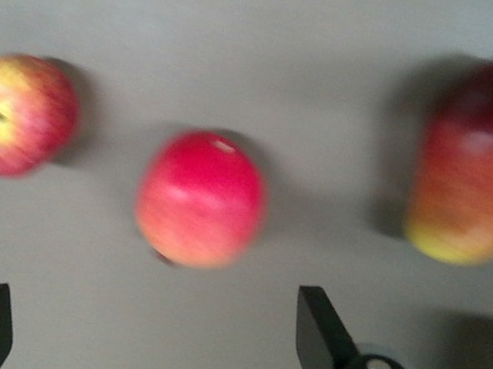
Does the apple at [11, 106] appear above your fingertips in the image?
yes
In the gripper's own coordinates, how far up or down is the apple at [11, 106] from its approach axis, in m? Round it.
up 0.06 meters
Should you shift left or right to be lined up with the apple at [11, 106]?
left
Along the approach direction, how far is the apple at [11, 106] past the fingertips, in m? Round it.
approximately 0.12 meters
